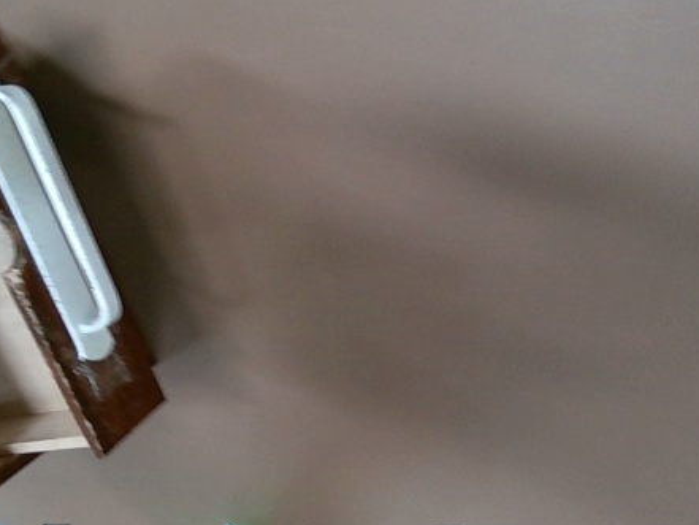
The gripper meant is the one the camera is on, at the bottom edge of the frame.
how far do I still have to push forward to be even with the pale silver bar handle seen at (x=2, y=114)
257 millimetres

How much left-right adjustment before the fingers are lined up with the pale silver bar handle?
174 millimetres left

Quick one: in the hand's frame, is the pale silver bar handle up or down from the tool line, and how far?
137 millimetres up

